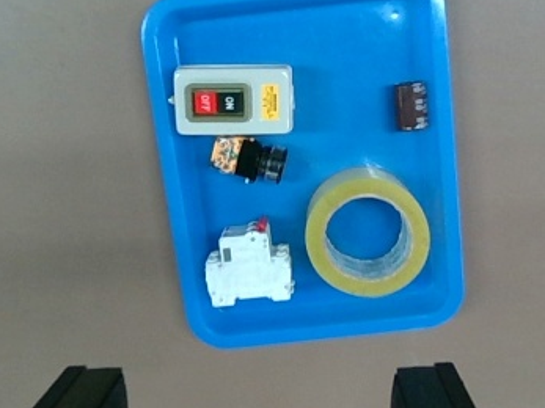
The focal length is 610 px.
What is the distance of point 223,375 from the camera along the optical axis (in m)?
0.638

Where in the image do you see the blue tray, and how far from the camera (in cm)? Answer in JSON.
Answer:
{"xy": [195, 258], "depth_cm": 57.9}

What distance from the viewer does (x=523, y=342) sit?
61.4 cm

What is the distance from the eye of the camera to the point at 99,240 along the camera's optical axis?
1.984ft

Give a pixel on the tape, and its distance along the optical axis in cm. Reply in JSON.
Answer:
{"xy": [368, 234], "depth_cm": 59.3}

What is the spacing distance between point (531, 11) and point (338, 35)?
0.175 m

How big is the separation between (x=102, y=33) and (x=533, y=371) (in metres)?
0.538

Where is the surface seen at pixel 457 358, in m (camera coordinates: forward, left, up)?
(0.623, -0.190, -0.158)

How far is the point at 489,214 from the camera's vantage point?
58.1 centimetres

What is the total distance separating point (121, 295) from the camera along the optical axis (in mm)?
619

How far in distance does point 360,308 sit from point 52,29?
1.283ft

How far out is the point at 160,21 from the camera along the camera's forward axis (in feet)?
1.708

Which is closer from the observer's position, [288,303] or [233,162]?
[233,162]

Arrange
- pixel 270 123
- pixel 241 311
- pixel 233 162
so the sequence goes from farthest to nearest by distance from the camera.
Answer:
pixel 241 311
pixel 233 162
pixel 270 123

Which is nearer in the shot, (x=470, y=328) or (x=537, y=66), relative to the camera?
(x=537, y=66)

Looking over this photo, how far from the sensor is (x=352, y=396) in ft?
2.095

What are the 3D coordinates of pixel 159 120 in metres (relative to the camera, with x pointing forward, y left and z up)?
(0.542, 0.100, 0.075)

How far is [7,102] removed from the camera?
572mm

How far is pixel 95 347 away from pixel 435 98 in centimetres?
41.7
